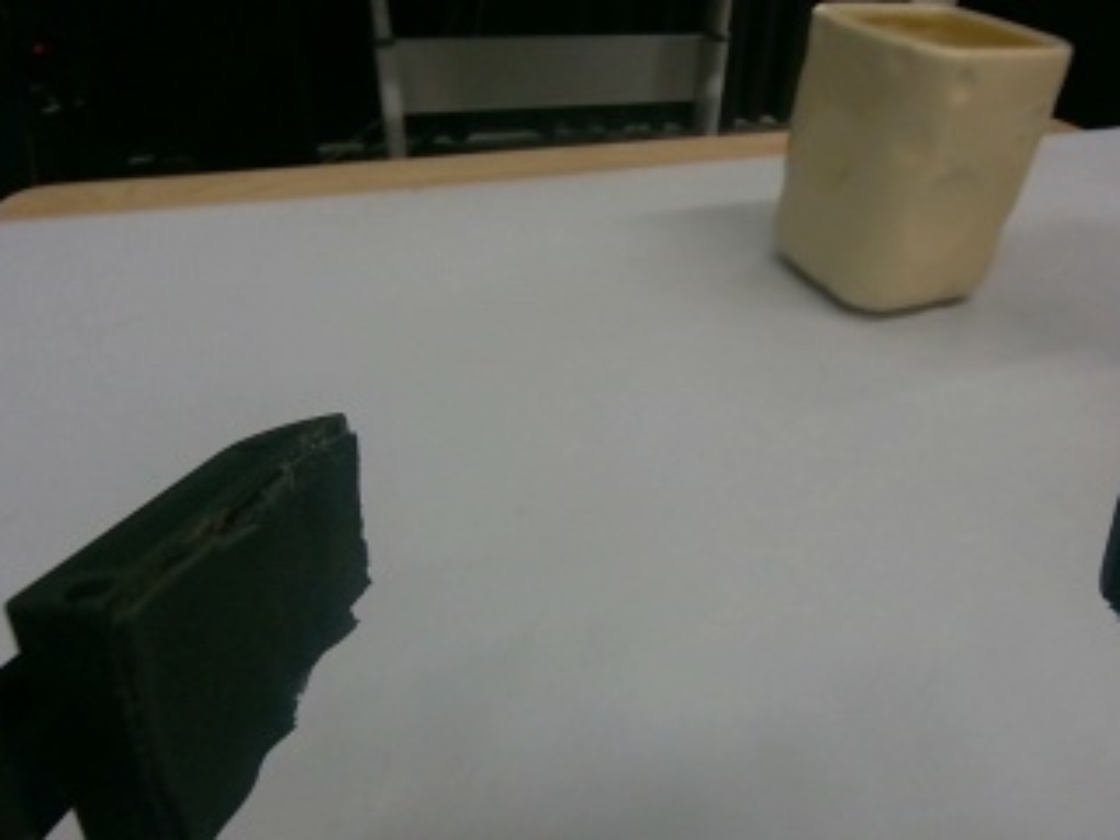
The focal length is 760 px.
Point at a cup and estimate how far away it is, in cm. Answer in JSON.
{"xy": [918, 148], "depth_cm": 28.5}
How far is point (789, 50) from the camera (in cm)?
227.7
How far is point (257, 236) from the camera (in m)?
0.348
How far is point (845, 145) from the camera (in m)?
0.307
